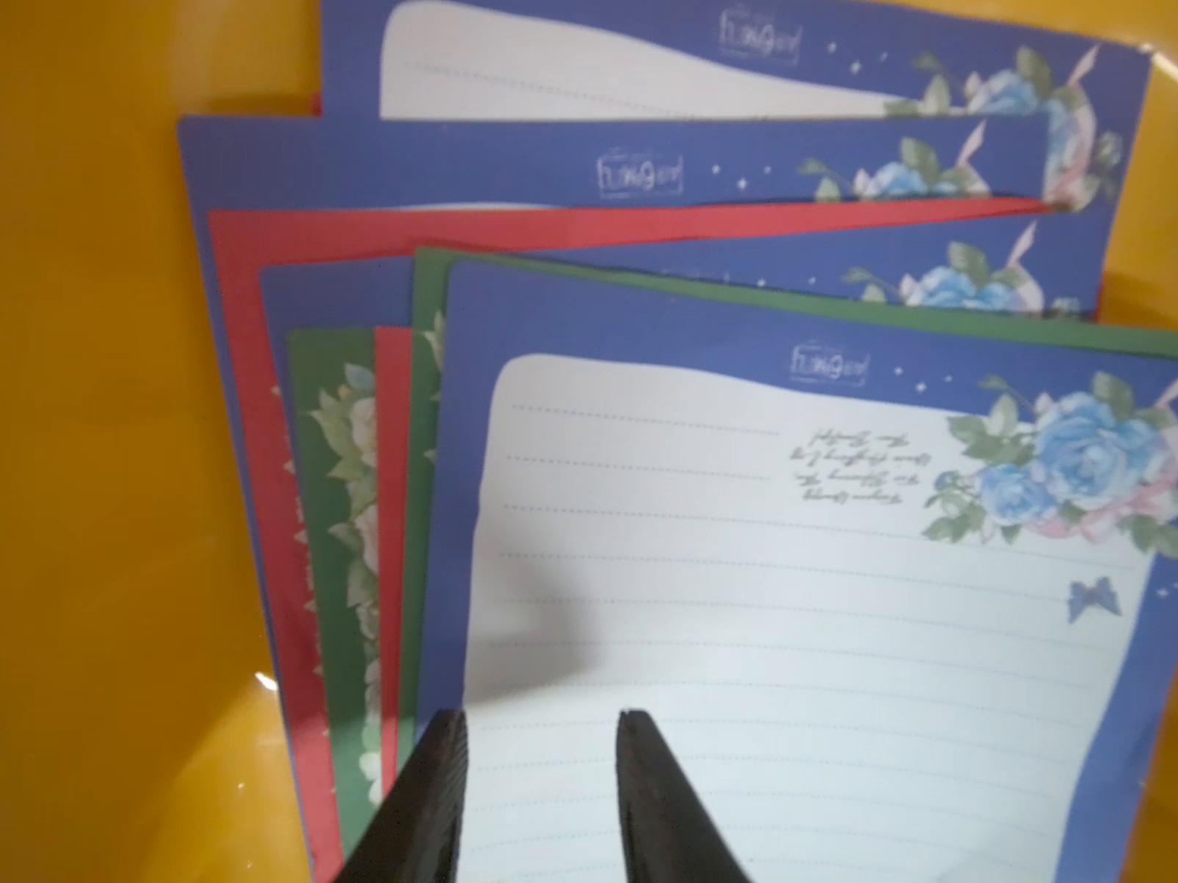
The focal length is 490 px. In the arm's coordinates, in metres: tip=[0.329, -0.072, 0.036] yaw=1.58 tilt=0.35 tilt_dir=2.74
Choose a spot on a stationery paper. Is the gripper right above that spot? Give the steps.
Stationery paper: at (855, 544)
Spot straight below the gripper: (526, 679)
Gap right in the picture ≈ 0.072 m
Gap up in the picture ≈ 0.029 m
Picture right, in the arm's axes = (cos(yaw), sin(yaw)) = (cos(1.58), sin(1.58)) = (-0.009, 1.000)
Picture up, in the arm's axes = (-sin(yaw), cos(yaw)) = (-1.000, -0.009)
Move = gap right × picture right + gap up × picture up = 0.072 × (-0.009, 1.000) + 0.029 × (-1.000, -0.009) = (-0.030, 0.072) m
Goal = tip + move = (0.329, -0.072) + (-0.030, 0.072) = (0.299, 0.000) m
Length of the move = √((-0.030)² + 0.072²) = 0.078 m
Lined up (within 0.02 m)? 0.078 ≥ 0.02, so no
